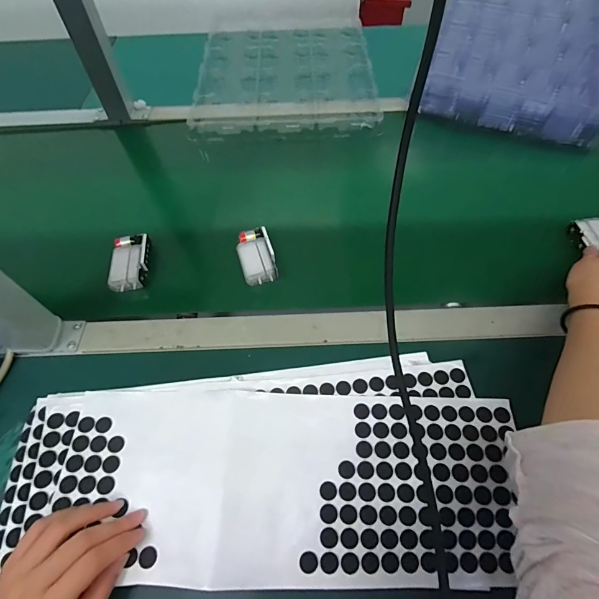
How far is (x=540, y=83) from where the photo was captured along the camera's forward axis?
614 millimetres

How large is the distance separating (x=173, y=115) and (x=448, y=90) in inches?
18.91

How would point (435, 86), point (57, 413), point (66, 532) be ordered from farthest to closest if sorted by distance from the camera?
point (435, 86) → point (57, 413) → point (66, 532)

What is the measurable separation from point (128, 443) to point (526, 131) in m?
0.729

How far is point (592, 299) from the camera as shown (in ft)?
1.155

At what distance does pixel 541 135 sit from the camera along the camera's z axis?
0.592 metres

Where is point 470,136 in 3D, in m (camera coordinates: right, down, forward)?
(0.327, -0.311, 0.682)

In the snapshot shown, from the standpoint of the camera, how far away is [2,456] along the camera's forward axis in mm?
357

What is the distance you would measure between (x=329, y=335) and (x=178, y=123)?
1.549ft

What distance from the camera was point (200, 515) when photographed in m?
0.300

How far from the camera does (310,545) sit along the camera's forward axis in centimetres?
29.2

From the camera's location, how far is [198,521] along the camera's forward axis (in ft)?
0.976

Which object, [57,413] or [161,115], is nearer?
[57,413]

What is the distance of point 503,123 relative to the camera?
0.597 m

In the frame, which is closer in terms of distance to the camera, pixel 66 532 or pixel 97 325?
pixel 66 532

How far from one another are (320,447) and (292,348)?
118 mm

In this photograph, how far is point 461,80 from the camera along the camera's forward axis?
62.2 cm

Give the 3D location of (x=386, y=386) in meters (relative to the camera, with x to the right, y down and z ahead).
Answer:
(0.087, 0.087, 0.357)

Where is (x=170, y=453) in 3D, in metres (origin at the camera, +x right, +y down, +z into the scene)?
(-0.118, 0.142, 0.327)

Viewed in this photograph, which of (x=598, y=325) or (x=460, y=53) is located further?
(x=460, y=53)

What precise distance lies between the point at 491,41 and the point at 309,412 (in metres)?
0.786

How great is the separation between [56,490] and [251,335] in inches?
8.95

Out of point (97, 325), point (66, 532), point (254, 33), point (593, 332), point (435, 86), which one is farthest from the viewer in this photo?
point (254, 33)
